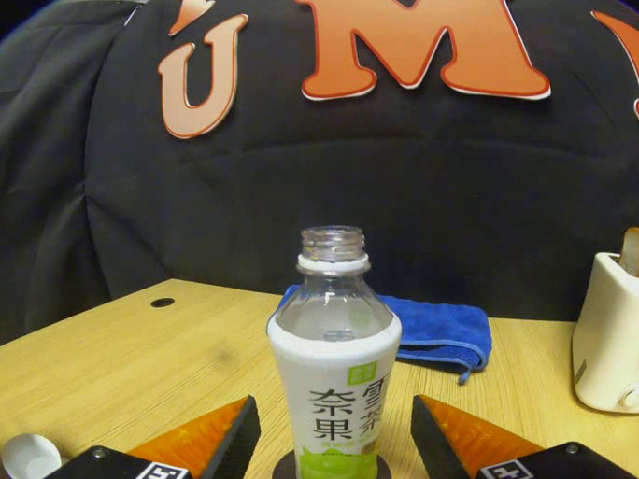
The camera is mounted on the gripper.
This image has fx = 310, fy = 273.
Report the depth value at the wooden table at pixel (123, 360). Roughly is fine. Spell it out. thirty-three centimetres
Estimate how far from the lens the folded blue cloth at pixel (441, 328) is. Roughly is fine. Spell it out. thirty-two centimetres
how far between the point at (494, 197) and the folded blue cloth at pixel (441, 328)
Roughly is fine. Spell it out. twenty centimetres
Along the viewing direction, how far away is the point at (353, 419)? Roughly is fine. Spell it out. ten centimetres
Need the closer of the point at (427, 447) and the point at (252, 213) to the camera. the point at (427, 447)
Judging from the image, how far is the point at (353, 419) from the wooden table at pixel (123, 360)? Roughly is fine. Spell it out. thirty-nine centimetres
